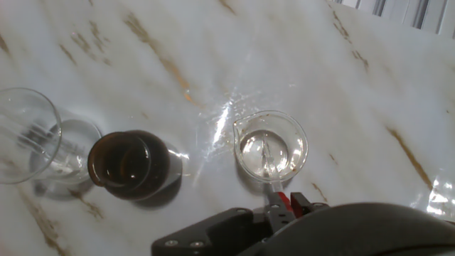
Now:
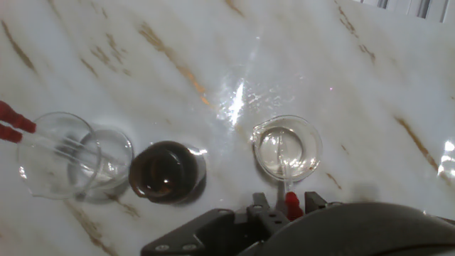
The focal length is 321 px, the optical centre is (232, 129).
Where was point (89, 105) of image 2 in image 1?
[63, 93]
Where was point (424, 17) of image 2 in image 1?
[419, 27]
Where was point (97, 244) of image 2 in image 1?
[51, 246]
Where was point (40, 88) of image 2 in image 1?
[12, 71]
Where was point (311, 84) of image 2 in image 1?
[300, 88]
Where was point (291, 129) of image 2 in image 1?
[276, 133]
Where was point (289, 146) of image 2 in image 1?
[274, 151]
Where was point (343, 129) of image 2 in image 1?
[332, 137]
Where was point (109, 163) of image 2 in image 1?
[77, 157]
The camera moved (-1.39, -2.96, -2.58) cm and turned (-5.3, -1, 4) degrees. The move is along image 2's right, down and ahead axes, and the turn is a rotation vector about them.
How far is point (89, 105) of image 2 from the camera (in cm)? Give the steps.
Same point in image 1: (63, 93)
Lens distortion: small
Corrected for the turn = (63, 93) rotated by (5.3, 1, -4) degrees = (65, 75)
Shift in y = 75 - 105 = -30 px
Pixels from centre = 75 - 129 = -54 px
Depth = (focal length · move down - pixels from centre · move ahead) / shift = (321 · (-2.96) - (-54) · (-2.58)) / (-30) = (-950.16 - 139.32) / (-30) = -1089.48 / (-30) = 36.3 cm
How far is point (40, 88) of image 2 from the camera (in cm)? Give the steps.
Same point in image 1: (12, 71)
Lens distortion: small
Corrected for the turn = (12, 71) rotated by (5.3, 1, -4) degrees = (12, 56)
Shift in y = 56 - 88 = -32 px
Pixels from centre = 56 - 129 = -73 px
Depth = (focal length · move down - pixels from centre · move ahead) / shift = (321 · (-2.96) - (-73) · (-2.58)) / (-32) = (-950.16 - 188.34) / (-32) = -1138.5 / (-32) = 35.6 cm
